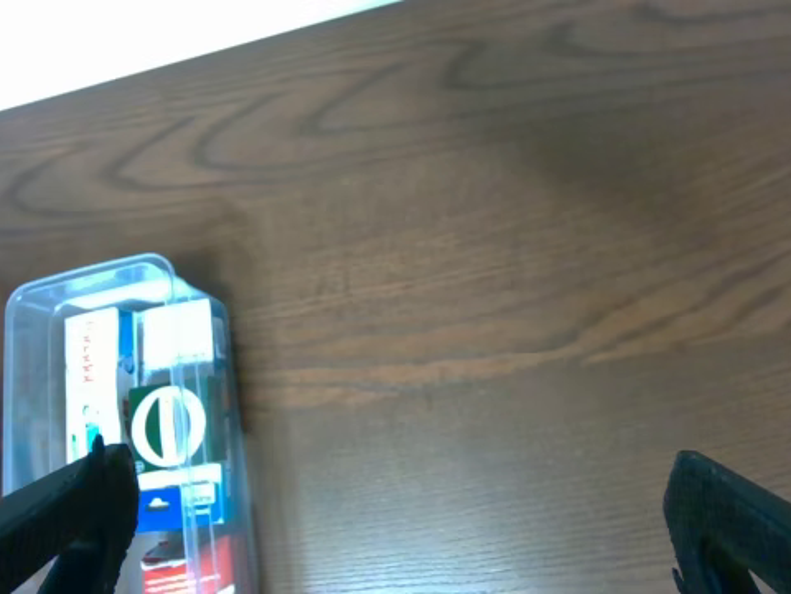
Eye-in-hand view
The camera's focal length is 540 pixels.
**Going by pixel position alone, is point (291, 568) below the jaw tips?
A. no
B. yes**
B

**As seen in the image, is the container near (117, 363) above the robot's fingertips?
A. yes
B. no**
A

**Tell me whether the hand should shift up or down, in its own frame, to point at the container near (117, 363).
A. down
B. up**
A

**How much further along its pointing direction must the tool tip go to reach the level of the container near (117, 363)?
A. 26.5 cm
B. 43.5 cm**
A

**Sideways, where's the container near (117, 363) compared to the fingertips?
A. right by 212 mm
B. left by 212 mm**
B

